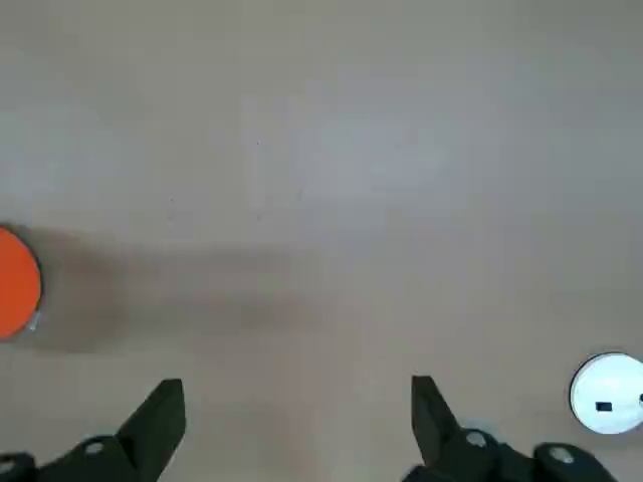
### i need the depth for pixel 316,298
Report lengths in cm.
61.0

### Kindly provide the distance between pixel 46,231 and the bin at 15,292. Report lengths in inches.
3.8

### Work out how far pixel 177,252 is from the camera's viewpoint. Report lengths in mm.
593

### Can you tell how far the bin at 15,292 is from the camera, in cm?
56.2

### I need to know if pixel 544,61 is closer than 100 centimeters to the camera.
Yes.

